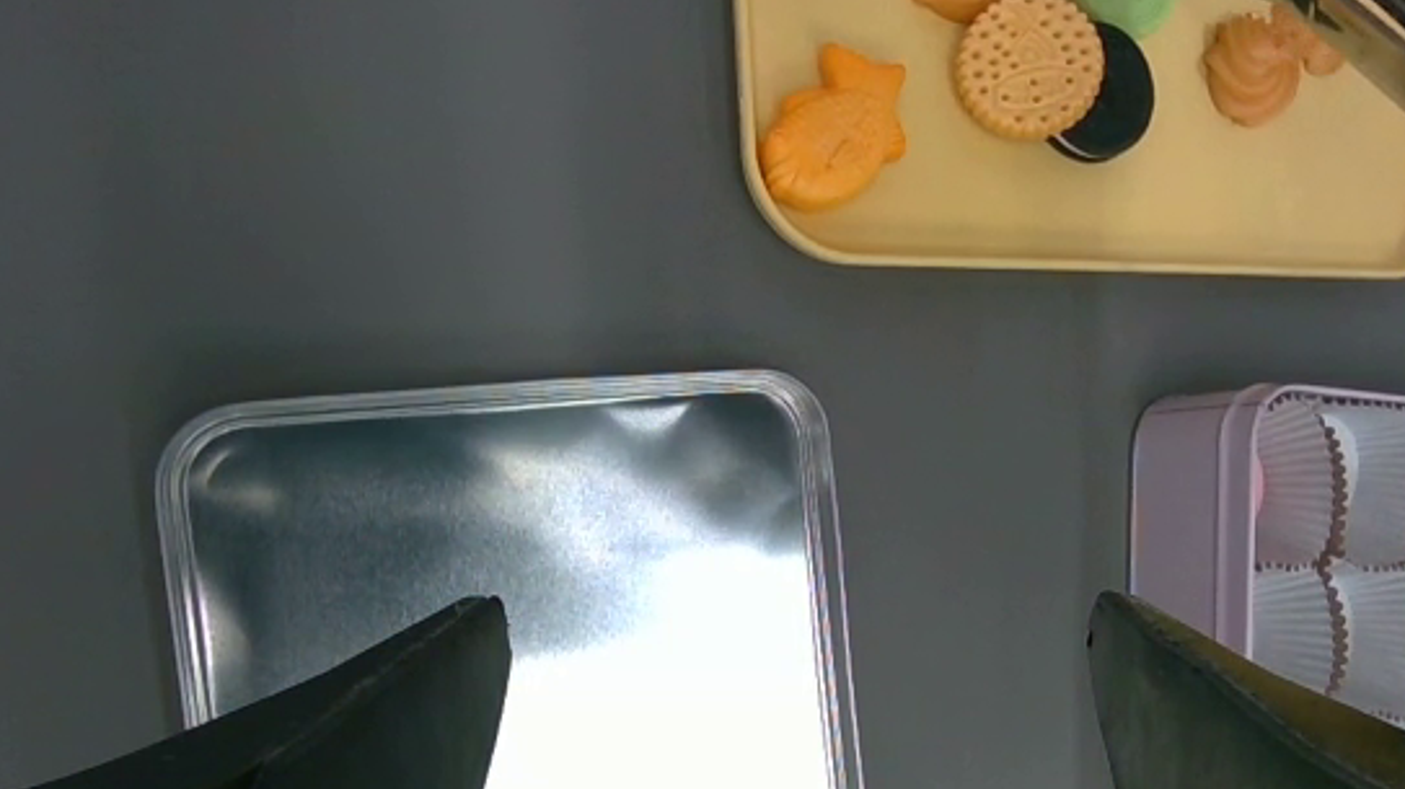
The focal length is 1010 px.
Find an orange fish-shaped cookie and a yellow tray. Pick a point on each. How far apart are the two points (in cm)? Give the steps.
Orange fish-shaped cookie: pixel (831, 138), depth ≈ 30.8 cm
Yellow tray: pixel (1307, 192), depth ≈ 40.2 cm
Offset across the image ≈ 19.5 cm
Depth offset = 40.2 - 30.8 = 9.4 cm
Distance = sqrt(offset across the image^2 + depth offset^2) = sqrt(19.5^2 + 9.4^2) = 21.6 cm
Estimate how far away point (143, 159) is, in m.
0.260
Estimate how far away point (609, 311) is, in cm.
30.4
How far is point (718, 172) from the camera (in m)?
0.315
